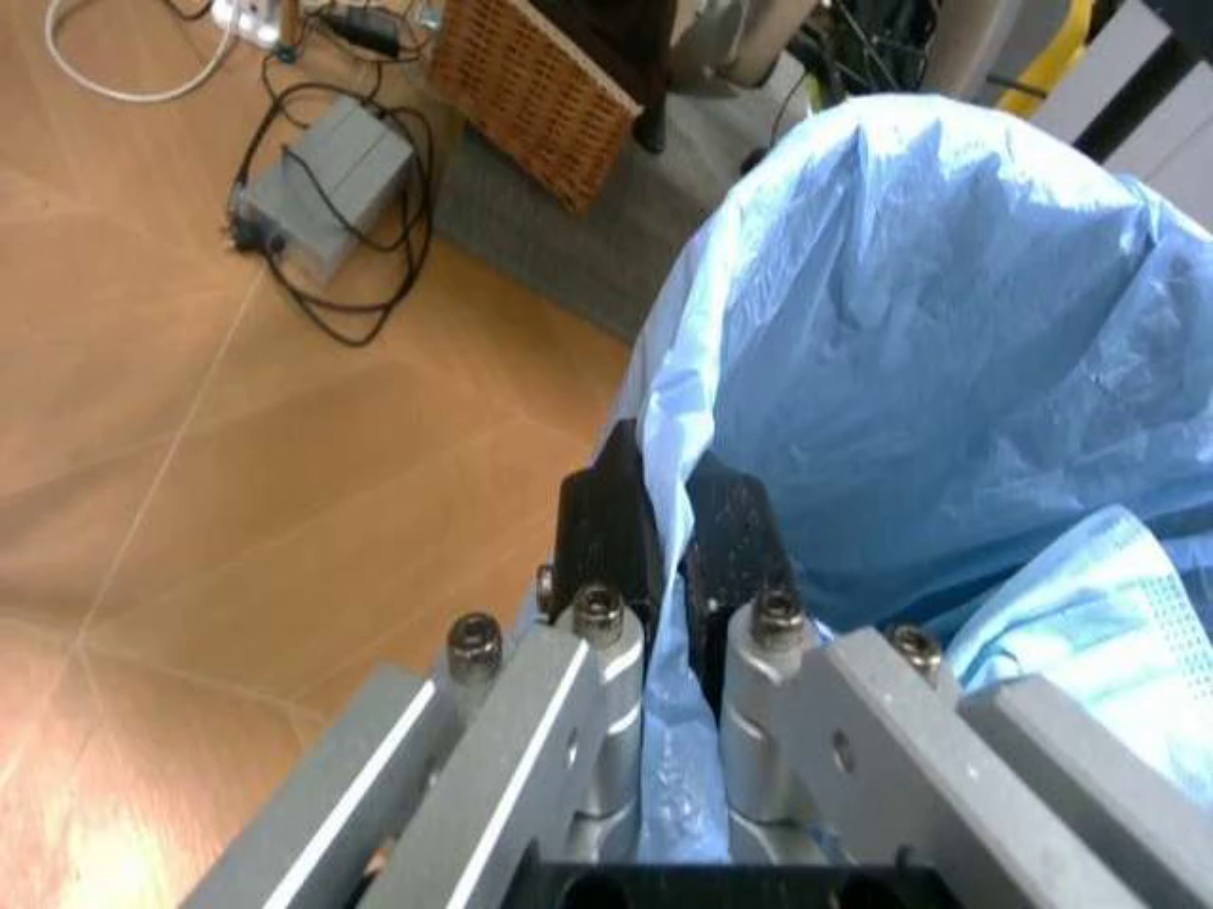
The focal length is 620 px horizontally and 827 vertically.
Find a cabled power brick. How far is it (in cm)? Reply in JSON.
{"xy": [355, 156], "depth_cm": 93.5}
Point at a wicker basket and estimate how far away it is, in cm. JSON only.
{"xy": [506, 67], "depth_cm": 88.7}
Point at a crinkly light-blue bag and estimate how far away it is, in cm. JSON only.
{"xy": [937, 326], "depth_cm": 17.2}
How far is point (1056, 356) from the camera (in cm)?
17.7
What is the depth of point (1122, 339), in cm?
17.0
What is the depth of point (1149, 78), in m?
0.84
